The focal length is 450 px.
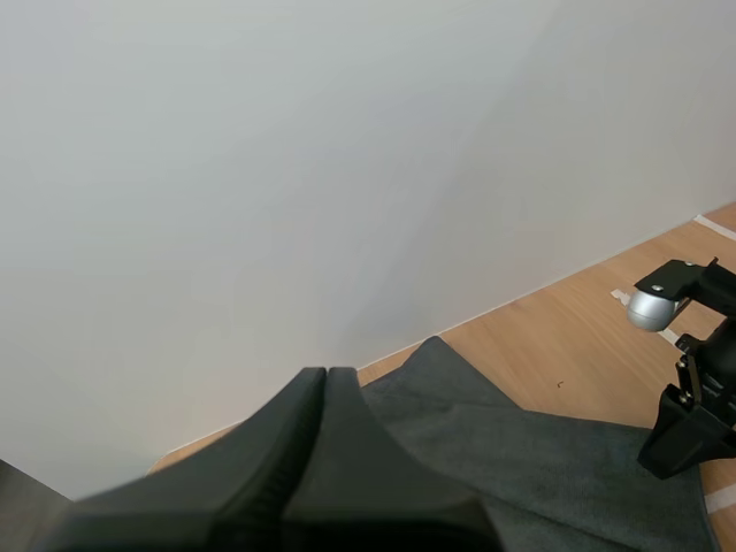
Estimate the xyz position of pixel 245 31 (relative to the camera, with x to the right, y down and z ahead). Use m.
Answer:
(-0.106, -0.196, 0.366)

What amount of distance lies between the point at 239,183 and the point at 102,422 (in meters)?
0.371

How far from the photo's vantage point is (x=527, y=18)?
0.414 m

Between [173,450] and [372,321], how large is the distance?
0.333 metres

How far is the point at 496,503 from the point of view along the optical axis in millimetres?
401

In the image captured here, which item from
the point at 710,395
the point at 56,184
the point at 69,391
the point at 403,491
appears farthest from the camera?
the point at 69,391

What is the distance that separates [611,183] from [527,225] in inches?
4.42

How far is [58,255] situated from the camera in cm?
43.4

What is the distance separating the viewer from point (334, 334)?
1.863ft

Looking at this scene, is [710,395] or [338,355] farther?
[338,355]

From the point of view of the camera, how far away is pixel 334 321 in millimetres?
557

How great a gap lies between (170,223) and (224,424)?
30.8 centimetres

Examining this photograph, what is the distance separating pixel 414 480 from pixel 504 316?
552 millimetres

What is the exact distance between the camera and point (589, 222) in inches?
22.13

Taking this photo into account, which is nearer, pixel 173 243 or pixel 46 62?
pixel 46 62

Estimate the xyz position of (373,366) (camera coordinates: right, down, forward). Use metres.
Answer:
(-0.001, 0.129, 0.603)

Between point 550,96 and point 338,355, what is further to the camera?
point 338,355

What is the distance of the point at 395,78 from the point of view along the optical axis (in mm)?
416

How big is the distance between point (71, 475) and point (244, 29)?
609 millimetres

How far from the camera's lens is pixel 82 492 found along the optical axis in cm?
62.1

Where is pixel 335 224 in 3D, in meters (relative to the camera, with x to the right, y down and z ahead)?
(-0.042, -0.049, 0.485)

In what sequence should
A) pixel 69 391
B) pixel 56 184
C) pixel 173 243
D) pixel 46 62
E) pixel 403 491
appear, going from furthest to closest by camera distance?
pixel 69 391 > pixel 173 243 > pixel 56 184 > pixel 46 62 > pixel 403 491

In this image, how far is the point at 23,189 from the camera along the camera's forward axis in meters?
0.393
